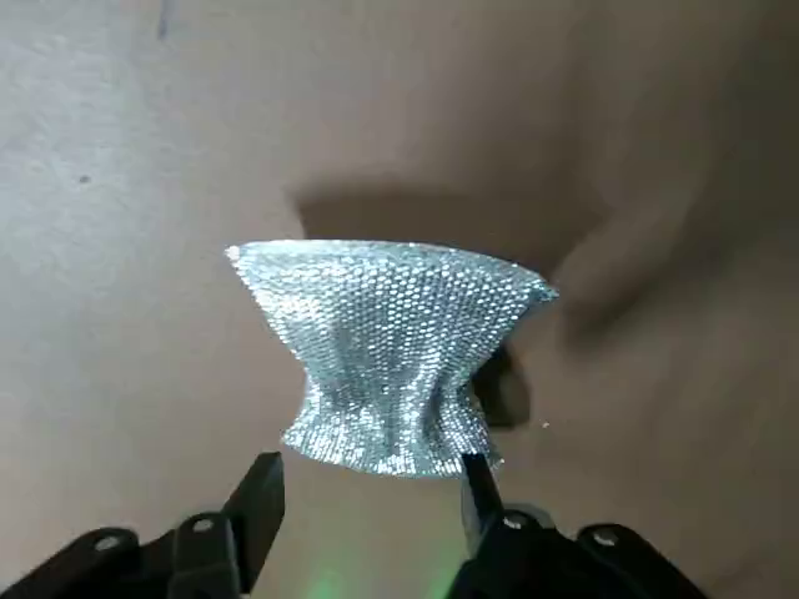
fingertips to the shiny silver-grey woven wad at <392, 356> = 4 centimeters.
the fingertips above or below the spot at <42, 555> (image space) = Above.
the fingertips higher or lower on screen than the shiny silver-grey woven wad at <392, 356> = Lower.
